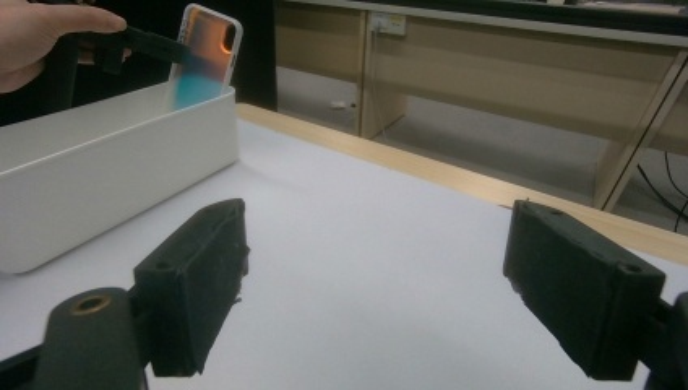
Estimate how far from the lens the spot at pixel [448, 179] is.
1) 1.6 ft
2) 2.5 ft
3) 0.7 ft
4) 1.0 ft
1) 1.6 ft
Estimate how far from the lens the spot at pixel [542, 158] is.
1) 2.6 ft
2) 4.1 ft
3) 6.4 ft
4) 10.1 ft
3) 6.4 ft
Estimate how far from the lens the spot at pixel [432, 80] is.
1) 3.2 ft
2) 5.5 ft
2) 5.5 ft
